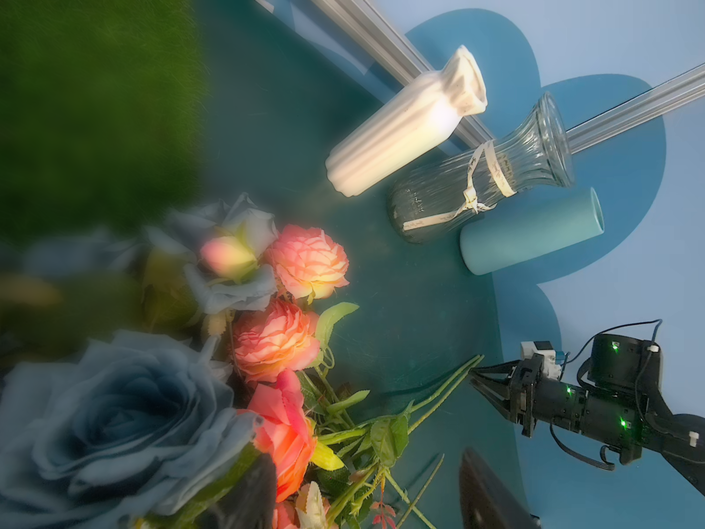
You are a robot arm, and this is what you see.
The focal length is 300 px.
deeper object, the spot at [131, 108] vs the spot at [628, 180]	the spot at [628, 180]
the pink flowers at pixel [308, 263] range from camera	8.8 inches
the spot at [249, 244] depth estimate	8.3 inches
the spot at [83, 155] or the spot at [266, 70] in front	the spot at [83, 155]
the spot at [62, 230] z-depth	7.5 inches
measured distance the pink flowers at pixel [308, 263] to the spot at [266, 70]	9.0 inches
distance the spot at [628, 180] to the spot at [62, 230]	30.6 inches
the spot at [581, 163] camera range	23.1 inches
